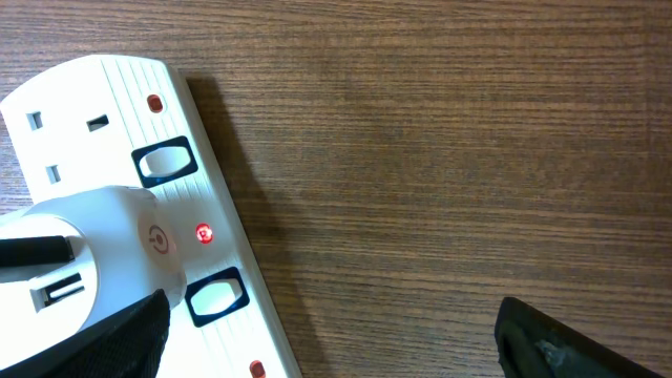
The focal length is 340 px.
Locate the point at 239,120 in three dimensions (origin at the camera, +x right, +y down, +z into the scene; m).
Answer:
(-0.040, -0.029, 0.147)

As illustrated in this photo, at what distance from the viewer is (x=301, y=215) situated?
143 millimetres

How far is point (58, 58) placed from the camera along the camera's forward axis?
15.5 cm

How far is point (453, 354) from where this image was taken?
0.136 metres

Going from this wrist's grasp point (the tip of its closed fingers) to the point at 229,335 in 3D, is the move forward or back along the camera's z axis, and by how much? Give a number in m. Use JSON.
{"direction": "forward", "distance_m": 0.028}

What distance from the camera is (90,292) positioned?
0.089 m

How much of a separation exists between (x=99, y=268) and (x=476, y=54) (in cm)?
15.4

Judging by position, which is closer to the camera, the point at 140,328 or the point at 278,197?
the point at 140,328

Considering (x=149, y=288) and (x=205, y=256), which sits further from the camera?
(x=205, y=256)

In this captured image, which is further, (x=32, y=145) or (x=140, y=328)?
(x=32, y=145)

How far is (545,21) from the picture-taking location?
0.140 meters

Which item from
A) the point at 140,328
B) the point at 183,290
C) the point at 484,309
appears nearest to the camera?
the point at 140,328

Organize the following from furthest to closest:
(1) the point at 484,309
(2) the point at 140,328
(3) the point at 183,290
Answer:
(1) the point at 484,309 > (3) the point at 183,290 > (2) the point at 140,328

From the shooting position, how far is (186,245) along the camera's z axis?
0.123 metres

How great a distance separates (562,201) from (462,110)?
0.054 metres

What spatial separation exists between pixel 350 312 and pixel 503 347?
0.206 ft

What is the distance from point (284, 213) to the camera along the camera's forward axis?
144mm

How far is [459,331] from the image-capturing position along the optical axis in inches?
5.36

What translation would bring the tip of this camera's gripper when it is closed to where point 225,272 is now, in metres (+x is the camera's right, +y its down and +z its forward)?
(-0.040, -0.004, 0.031)

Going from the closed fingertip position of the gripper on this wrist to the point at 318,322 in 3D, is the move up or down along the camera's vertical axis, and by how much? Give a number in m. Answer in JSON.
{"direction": "down", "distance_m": 0.021}

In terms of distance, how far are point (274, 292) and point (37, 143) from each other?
10.8cm

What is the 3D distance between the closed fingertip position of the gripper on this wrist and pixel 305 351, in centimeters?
5.7

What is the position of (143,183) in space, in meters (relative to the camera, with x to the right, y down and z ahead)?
(-0.069, -0.002, 0.124)

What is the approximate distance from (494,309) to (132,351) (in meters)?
0.126

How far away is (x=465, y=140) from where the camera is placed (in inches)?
5.51

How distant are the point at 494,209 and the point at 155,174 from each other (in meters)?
0.132

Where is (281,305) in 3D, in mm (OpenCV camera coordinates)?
(-21, 49, 142)
